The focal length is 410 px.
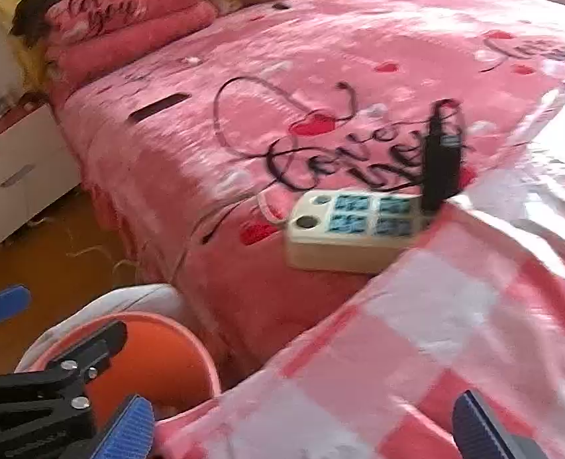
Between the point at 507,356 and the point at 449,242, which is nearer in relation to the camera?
the point at 507,356

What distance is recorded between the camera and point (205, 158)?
0.598 m

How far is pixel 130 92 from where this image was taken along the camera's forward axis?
100.6 centimetres

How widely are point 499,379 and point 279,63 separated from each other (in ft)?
2.886

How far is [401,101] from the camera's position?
62.9 cm

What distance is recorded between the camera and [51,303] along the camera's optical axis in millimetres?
1108

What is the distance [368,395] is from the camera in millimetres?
179

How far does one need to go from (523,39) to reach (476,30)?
0.128m

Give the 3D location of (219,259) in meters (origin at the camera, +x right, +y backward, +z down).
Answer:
(-0.071, -0.458, 0.033)

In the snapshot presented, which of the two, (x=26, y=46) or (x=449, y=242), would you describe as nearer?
(x=449, y=242)

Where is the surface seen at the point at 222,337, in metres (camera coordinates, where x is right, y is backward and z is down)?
(-0.073, -0.473, 0.127)

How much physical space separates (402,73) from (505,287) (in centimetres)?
62.1

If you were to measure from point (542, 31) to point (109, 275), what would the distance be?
1.406 meters

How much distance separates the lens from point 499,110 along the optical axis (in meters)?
0.545

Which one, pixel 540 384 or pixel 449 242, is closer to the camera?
pixel 540 384

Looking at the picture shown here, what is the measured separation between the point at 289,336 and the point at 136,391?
0.591 feet

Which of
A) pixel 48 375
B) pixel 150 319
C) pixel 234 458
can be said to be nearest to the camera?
pixel 48 375

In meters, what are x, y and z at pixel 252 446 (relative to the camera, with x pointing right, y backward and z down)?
(-0.015, -0.172, 0.101)

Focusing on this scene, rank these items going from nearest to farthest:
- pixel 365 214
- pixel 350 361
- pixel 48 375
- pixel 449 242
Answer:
pixel 48 375, pixel 350 361, pixel 449 242, pixel 365 214

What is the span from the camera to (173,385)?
1.247ft

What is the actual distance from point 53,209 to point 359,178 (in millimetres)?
1554

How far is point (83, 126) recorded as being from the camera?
106.0 cm

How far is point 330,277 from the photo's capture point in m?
0.356
